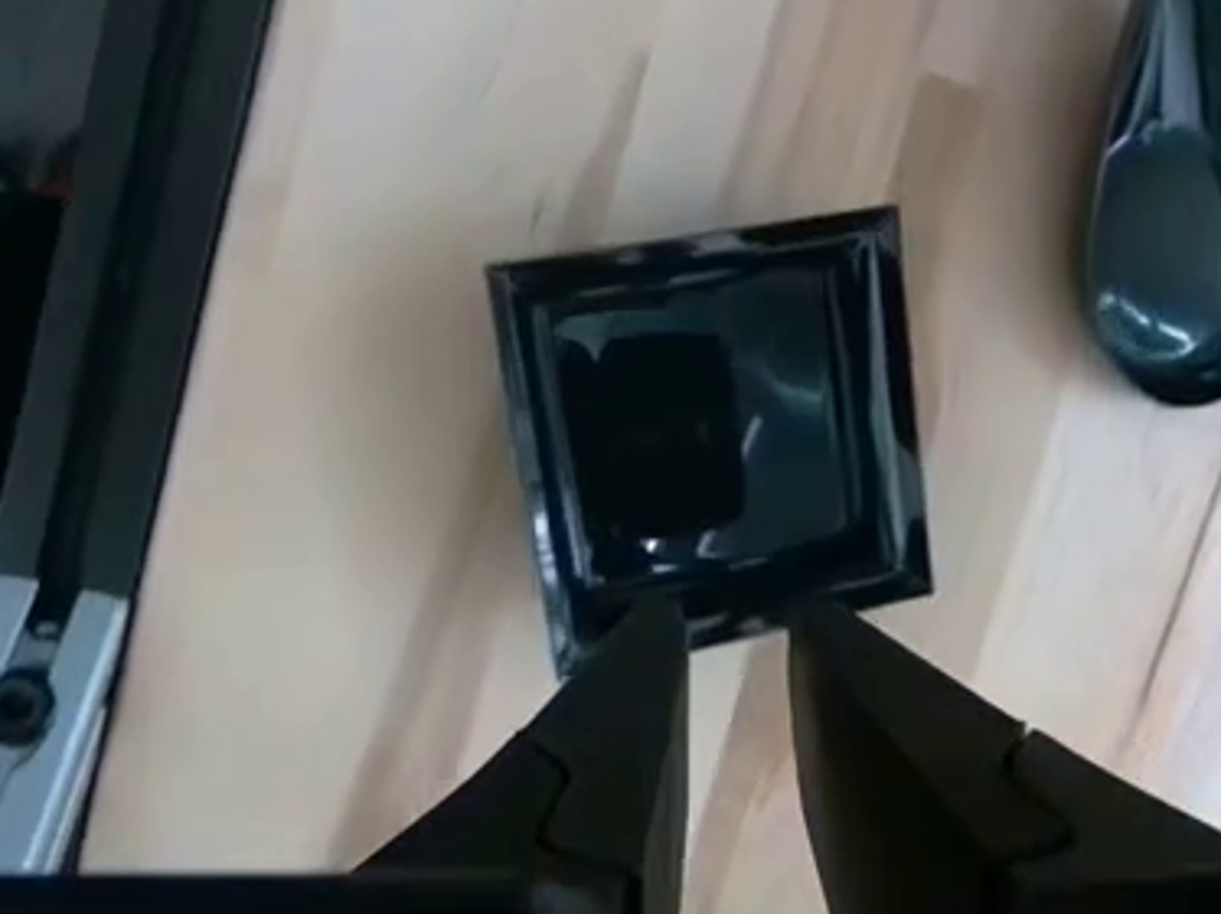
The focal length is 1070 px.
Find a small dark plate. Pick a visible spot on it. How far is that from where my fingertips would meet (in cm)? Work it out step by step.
Where the fingertips would meet: at (765, 654), depth: about 10.9 cm
Small dark plate: at (706, 354), depth: about 15.8 cm
Forward = object depth - fingertip depth = 15.8 - 10.9 = 4.9 cm
Right of the fingertips: about -0.4 cm
Down from the fingertips: about -3.6 cm
Total distance = sqrt(forward^2 + right^2 + down^2) = sqrt(4.9^2 + (-0.4)^2 + (-3.6)^2) = 6.1 cm
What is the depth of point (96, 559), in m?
0.155
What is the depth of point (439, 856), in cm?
5.9
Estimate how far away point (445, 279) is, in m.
0.159
